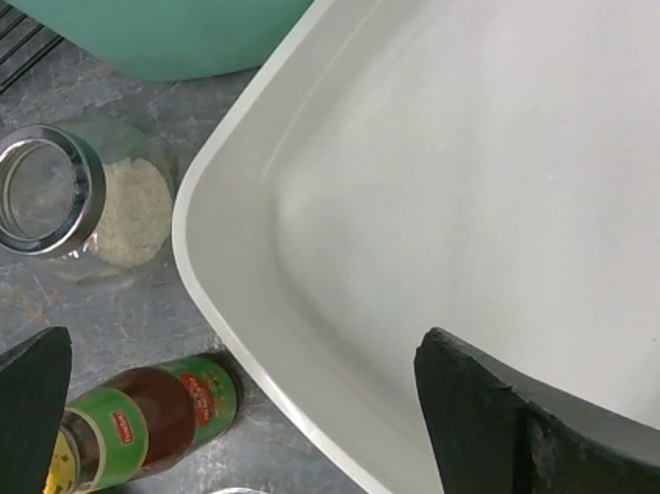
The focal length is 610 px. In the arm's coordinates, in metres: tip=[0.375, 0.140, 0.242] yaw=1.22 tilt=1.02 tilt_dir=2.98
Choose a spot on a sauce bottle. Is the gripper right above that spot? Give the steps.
Sauce bottle: at (129, 429)
Spot straight below the gripper: (353, 337)
Gap right in the picture ≈ -0.077 m
Gap up in the picture ≈ -0.036 m
Picture right, in the arm's axes = (cos(yaw), sin(yaw)) = (cos(1.22), sin(1.22)) = (0.344, 0.939)
Picture up, in the arm's axes = (-sin(yaw), cos(yaw)) = (-0.939, 0.344)
Move = gap right × picture right + gap up × picture up = -0.077 × (0.344, 0.939) + (-0.036) × (-0.939, 0.344) = (0.007, -0.085) m
Goal = tip + move = (0.375, 0.140) + (0.007, -0.085) = (0.382, 0.055) m
Distance to move = √(0.007² + (-0.085)²) = 0.085 m
Lined up (within 0.02 m)? 0.085 ≥ 0.02, so no
